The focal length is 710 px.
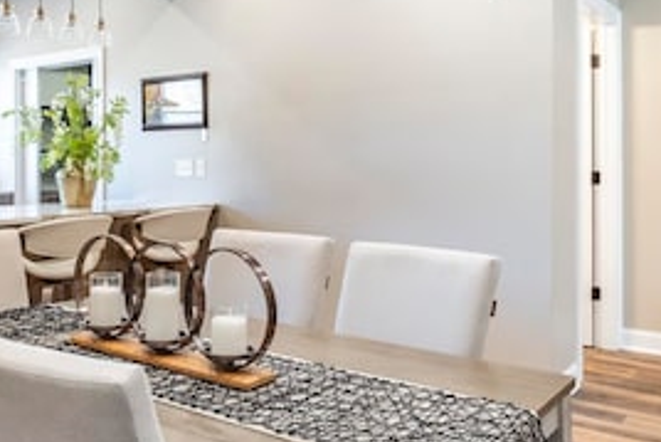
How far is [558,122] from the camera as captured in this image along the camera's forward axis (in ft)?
11.3

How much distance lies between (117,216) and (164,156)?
3.33ft

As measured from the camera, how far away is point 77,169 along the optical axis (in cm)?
407

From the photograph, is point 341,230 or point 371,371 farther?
point 341,230

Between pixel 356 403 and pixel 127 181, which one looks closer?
pixel 356 403

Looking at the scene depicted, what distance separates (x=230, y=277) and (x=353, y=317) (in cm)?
59

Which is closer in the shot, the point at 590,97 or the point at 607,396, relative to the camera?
the point at 607,396

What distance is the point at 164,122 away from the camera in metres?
4.88

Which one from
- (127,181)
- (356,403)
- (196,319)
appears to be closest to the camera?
(356,403)

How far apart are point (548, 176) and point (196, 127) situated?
2.36m

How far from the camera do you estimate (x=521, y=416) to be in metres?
1.38

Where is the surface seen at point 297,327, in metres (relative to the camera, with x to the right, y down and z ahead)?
(-0.11, 0.31, 2.17)

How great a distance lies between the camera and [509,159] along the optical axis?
3.49 metres

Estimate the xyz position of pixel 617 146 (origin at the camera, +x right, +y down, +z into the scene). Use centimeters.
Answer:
(173, -47, 443)

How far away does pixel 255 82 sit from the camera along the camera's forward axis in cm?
437

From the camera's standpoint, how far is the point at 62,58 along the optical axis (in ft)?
19.0

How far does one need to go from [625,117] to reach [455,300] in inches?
119

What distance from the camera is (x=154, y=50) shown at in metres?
4.92

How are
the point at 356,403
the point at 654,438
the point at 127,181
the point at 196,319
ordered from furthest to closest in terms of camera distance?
the point at 127,181 > the point at 654,438 > the point at 196,319 > the point at 356,403

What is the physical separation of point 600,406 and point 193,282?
2533 mm

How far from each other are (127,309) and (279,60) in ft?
8.57

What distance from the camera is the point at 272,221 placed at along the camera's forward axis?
14.4ft

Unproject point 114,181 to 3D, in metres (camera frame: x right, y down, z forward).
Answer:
(-1.61, -0.31, 5.22)
